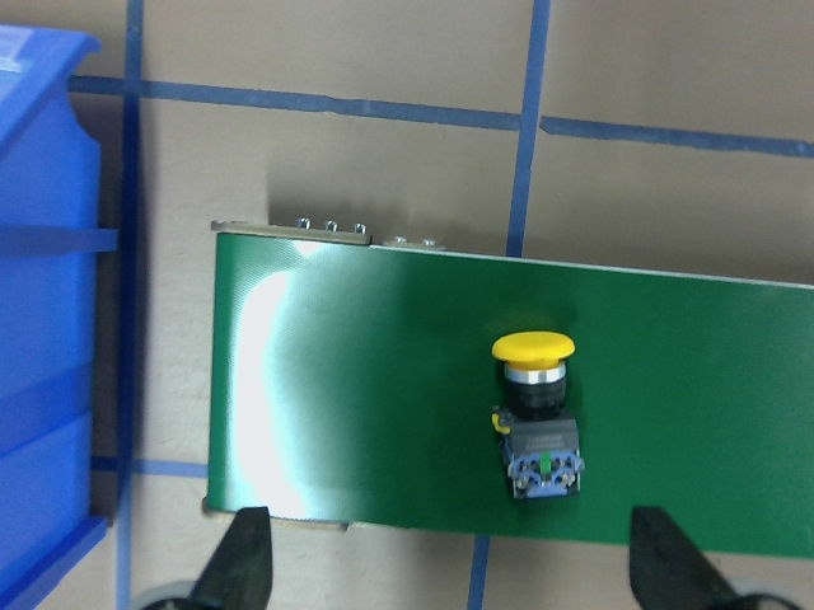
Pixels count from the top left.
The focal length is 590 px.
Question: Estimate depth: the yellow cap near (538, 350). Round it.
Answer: About 12 in

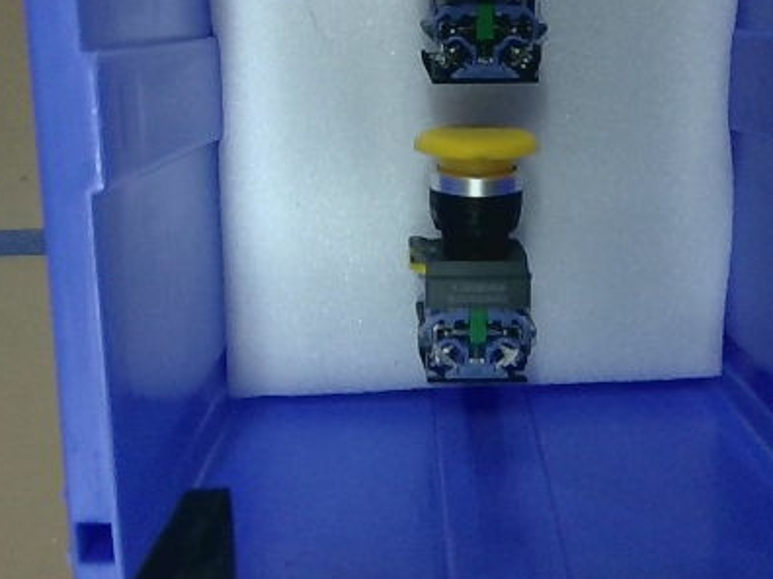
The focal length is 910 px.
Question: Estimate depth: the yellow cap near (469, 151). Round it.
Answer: About 10 in

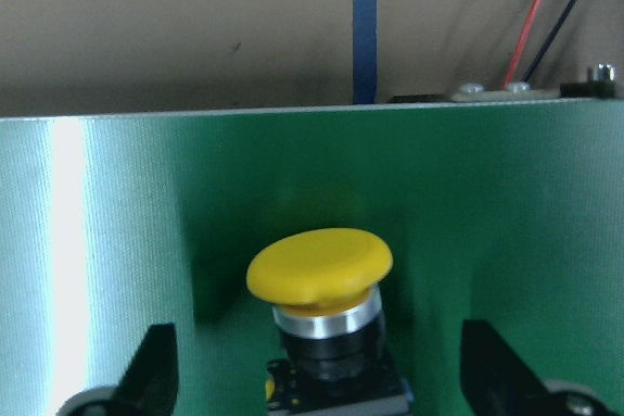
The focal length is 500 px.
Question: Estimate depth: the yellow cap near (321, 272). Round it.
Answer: About 5 in

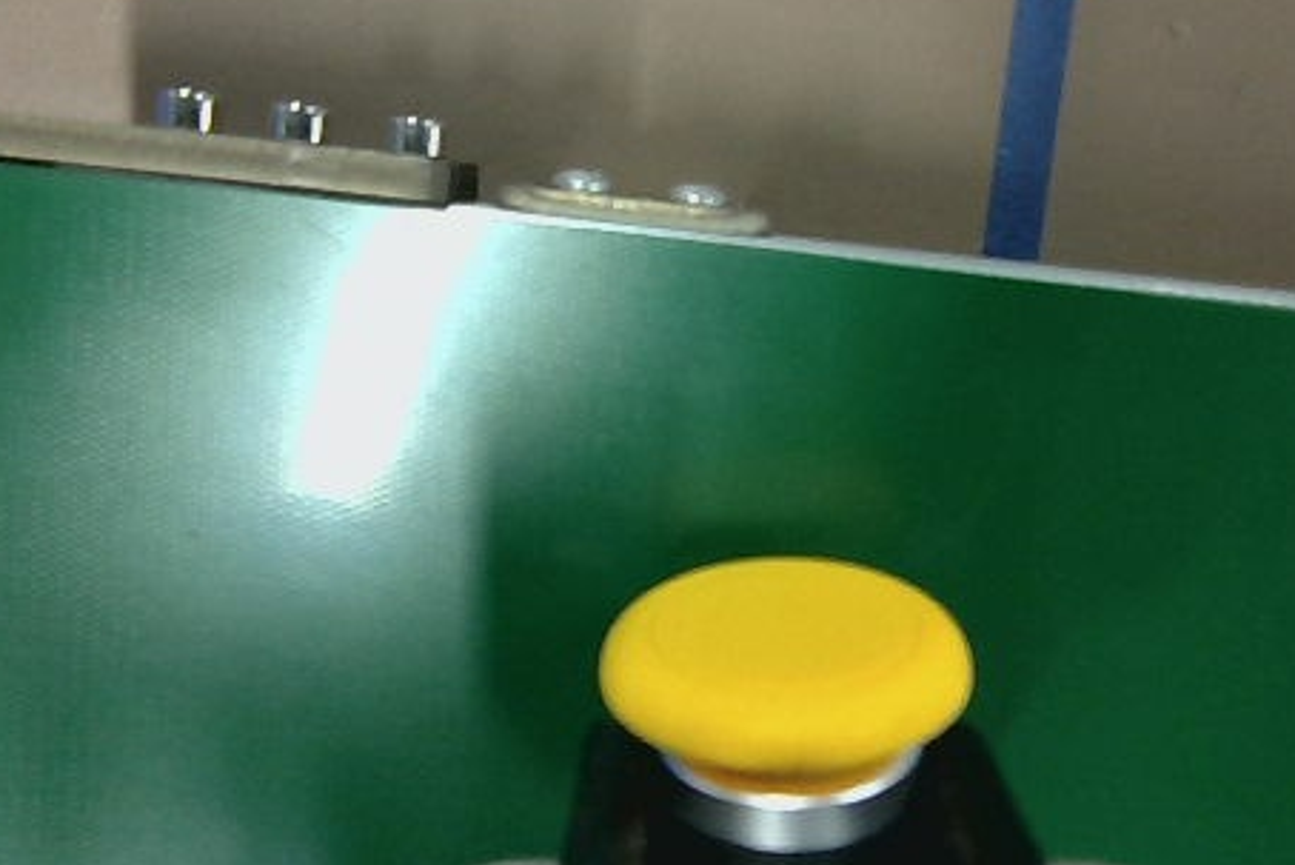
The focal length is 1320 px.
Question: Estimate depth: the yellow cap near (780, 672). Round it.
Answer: About 6 in

